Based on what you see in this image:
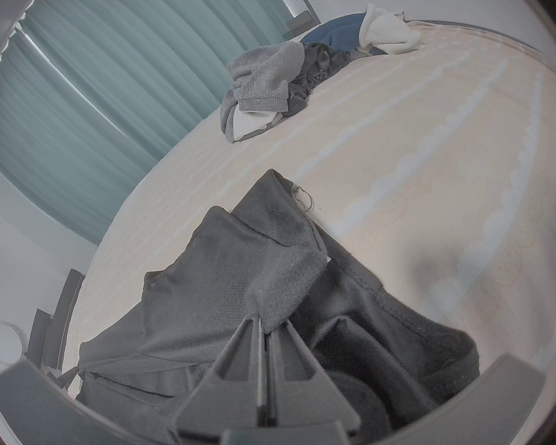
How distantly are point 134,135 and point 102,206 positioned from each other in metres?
0.94

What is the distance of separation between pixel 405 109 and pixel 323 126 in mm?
99

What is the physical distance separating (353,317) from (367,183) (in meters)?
0.10

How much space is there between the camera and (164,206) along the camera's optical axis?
351 millimetres

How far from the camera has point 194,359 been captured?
0.10m

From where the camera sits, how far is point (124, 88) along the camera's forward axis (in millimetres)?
828

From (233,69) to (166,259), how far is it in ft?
1.22

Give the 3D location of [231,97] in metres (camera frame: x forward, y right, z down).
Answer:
(0.324, -0.096, -0.277)

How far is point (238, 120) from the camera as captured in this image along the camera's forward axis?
29.2 centimetres

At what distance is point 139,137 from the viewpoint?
1131 mm

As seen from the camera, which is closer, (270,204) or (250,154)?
(270,204)

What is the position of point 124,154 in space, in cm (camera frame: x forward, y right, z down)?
(116.4, -138.1, -62.9)

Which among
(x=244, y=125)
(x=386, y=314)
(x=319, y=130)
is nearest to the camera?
(x=386, y=314)

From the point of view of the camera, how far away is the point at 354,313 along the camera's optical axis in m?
0.08

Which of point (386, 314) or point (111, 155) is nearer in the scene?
point (386, 314)

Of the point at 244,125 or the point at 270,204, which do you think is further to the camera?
the point at 244,125

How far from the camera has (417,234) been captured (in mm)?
90

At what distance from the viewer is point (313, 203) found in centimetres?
14.3

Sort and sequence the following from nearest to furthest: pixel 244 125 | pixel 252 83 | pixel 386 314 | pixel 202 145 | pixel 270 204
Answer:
pixel 386 314, pixel 270 204, pixel 252 83, pixel 244 125, pixel 202 145

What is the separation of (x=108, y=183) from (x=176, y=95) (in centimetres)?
111.4

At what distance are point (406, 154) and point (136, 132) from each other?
178.1cm

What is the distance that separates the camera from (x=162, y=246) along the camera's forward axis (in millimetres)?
243

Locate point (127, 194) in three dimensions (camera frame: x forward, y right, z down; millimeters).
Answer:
(1401, -1547, -302)
